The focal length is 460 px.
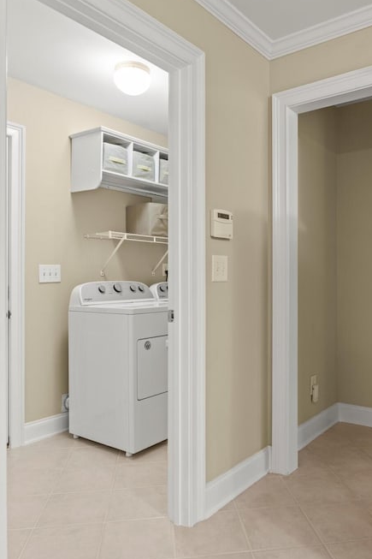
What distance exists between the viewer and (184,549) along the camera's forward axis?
1.87 m

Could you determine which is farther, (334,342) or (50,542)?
(334,342)

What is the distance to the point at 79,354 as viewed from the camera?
3.14 metres

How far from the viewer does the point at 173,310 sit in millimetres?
2057

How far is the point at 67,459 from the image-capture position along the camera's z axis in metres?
2.87

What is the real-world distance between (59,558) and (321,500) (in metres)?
1.22

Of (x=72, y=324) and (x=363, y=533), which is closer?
(x=363, y=533)

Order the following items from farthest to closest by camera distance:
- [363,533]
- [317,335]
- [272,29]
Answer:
[317,335] → [272,29] → [363,533]

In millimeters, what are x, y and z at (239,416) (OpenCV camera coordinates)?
(275, 704, 2356)

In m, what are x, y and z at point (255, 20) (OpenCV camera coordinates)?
(0.36, -1.32, 2.32)

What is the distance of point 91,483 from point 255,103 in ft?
7.32

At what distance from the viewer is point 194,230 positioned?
204 cm

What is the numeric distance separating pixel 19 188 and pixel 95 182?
19.8 inches

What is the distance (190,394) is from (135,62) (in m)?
1.94

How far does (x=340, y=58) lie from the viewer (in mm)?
2314

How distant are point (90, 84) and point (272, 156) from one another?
1449mm

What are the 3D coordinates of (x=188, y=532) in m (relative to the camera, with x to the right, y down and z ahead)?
(0.01, 1.09, 2.00)

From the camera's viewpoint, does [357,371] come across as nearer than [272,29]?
No

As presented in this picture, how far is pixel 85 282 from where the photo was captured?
362 centimetres

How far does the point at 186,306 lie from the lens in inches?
80.0

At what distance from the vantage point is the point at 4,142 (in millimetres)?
1354

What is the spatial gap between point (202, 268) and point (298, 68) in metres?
1.30

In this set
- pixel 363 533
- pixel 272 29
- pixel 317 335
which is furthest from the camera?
pixel 317 335
